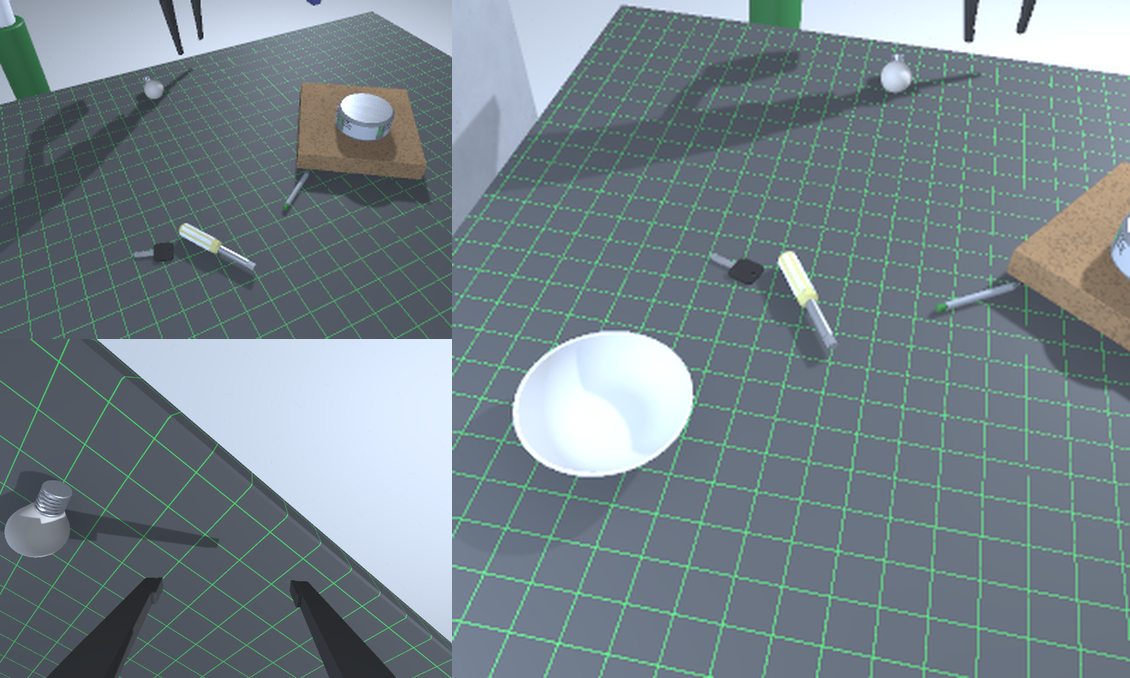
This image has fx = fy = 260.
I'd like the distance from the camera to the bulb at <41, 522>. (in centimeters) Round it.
Its depth is about 16 centimetres.
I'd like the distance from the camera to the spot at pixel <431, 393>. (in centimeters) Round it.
Its depth is about 66 centimetres.
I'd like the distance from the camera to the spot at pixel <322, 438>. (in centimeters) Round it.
Its depth is about 73 centimetres.
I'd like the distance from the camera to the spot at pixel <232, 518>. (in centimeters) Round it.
Its depth is about 18 centimetres.
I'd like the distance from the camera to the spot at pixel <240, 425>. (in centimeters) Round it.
Its depth is about 73 centimetres.
